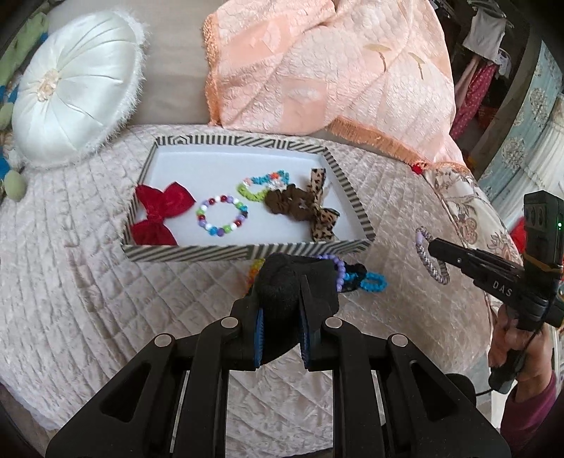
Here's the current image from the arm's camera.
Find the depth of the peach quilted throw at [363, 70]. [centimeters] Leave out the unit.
38
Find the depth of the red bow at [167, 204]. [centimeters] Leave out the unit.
26
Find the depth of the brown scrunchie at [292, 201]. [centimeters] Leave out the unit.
31
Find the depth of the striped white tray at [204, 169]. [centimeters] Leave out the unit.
34
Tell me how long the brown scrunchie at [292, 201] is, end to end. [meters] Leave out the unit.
0.07
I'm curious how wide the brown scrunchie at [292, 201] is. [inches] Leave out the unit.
2
